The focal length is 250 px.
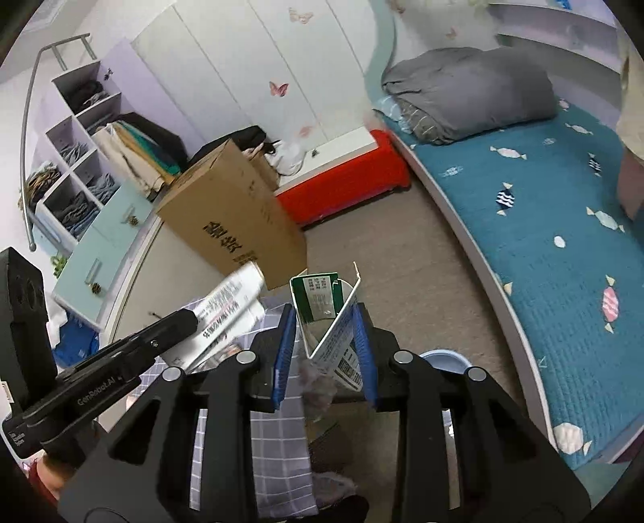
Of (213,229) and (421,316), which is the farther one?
(213,229)

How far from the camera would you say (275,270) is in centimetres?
141.1

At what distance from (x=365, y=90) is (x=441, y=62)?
1.768 ft

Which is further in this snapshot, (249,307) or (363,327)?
(249,307)

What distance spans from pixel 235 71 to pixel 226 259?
116.4 cm

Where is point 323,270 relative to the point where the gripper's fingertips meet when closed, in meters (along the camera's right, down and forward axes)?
(-0.008, 0.097, 1.308)

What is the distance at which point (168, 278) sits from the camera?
3.396ft

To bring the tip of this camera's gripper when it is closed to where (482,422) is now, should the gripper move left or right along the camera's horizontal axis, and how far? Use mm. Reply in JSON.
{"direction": "right", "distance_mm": 42}

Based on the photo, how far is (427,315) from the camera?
0.984m

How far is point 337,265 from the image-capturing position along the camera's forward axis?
141.0cm

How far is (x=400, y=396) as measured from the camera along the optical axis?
0.208 feet

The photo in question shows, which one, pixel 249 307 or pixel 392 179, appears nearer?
pixel 249 307

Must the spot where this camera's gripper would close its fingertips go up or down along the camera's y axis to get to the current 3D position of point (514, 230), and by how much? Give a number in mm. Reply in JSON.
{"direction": "up", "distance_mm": 89}

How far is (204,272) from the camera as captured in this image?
4.246ft

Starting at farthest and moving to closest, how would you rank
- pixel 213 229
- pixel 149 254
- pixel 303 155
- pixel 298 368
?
pixel 303 155 → pixel 213 229 → pixel 149 254 → pixel 298 368

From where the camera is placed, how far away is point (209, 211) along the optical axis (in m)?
1.074

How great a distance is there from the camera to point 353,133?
1503 millimetres

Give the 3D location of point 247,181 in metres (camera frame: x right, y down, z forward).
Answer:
(-0.382, -0.334, 1.175)

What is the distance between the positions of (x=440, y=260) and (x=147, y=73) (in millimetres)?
2084

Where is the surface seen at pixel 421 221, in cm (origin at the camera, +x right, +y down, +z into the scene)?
(54.5, -14.6, 132.1)

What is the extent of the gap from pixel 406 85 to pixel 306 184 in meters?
0.808

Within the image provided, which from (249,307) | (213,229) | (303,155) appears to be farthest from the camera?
(303,155)

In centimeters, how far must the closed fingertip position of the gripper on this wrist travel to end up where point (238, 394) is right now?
7.4

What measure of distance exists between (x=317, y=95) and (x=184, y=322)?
159.0cm

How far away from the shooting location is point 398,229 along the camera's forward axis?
1.365m

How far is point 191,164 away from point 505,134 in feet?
5.557

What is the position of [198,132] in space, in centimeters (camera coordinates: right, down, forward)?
(-86.6, -79.3, 142.7)
